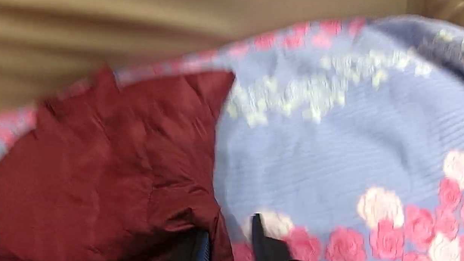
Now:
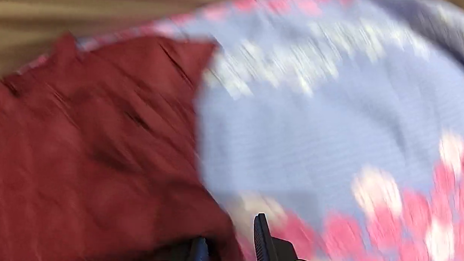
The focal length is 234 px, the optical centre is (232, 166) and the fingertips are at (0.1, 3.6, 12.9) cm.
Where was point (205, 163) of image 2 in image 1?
[225, 183]
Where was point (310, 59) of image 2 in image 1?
[320, 89]
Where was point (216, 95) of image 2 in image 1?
[236, 124]
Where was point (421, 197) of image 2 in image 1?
[424, 211]
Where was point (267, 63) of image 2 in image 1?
[282, 95]
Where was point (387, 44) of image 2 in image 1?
[391, 70]
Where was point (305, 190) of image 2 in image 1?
[312, 206]
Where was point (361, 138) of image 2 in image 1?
[366, 158]
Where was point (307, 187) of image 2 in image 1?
[315, 202]
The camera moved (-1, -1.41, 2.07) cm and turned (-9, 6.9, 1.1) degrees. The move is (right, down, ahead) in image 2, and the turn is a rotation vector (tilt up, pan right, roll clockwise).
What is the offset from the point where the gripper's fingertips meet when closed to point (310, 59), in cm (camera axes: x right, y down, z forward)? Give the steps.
Same point in image 1: (320, 89)
Lens distortion: large, but it mostly cancels out here
With the camera's turn undone = (320, 89) rotated by (9, -6.9, -1.1) degrees = (292, 48)
Disparity in x = 292 - 310 = -18 px
Pixels from centre = 292 - 232 = 60 px
Depth = (focal length * move right - pixels from centre * move ahead) / disparity = (234 * (-1) - 60 * 2.07) / (-18) = (-234 - 124.2) / (-18) = -358.2 / (-18) = 19.9 cm
Right of the camera ~ 7.4 cm
Down from the camera ~ -10.2 cm
Offset = (right, down, depth) - fingertips = (7.4, -10.2, 19.9) - (0.1, 3.6, 12.9) = (7.3, -13.8, 7.0) cm
Would the fingertips close on that exact spot? no
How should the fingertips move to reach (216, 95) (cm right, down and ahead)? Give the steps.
Same point in image 1: (236, 124)
Lens distortion: too large to triangulate
Depth by eye ~ 18.9 cm
Right of the camera ~ -1.4 cm
Down from the camera ~ -5.9 cm
Offset = (right, down, depth) - fingertips = (-1.4, -5.9, 18.9) - (0.1, 3.6, 12.9) = (-1.5, -9.5, 6.0) cm
Would the fingertips close on that exact spot? no
